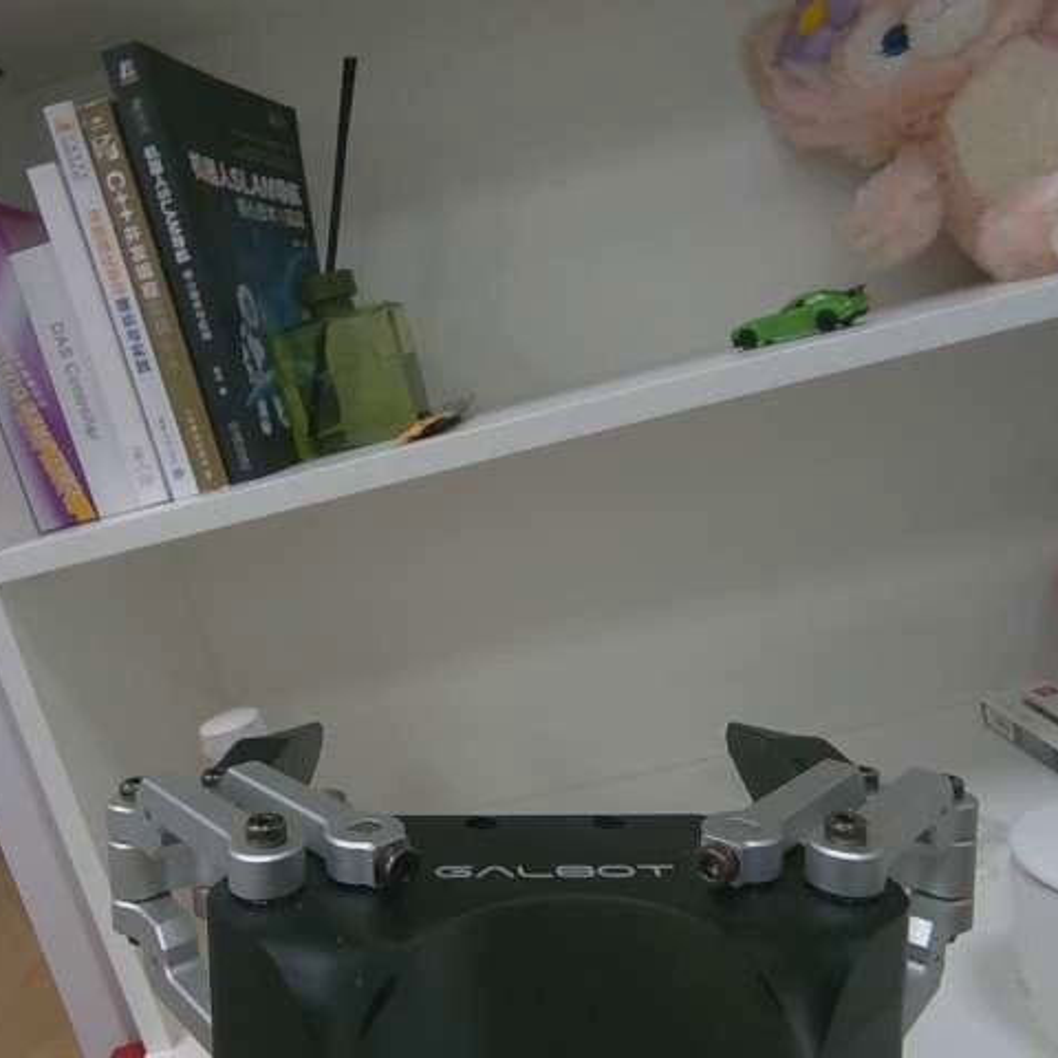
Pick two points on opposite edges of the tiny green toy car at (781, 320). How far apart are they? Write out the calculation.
Real size: about 7.7 cm
Endpoints: (734, 332), (867, 300)
Apparent size = sqrt((867 - 734)^2 + (332 - 300)^2) = 137 px
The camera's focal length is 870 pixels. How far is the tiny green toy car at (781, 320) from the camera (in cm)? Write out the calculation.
Distance from the camera = focal length * real size / apparent size = 870 * 7.7 / 137 = 48.9 cm
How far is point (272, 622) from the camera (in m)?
0.751
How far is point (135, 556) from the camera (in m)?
0.672
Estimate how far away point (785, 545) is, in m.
0.712
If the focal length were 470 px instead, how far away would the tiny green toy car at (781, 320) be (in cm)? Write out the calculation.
Distance from the camera = focal length * real size / apparent size = 470 * 7.7 / 137 = 26.4 cm
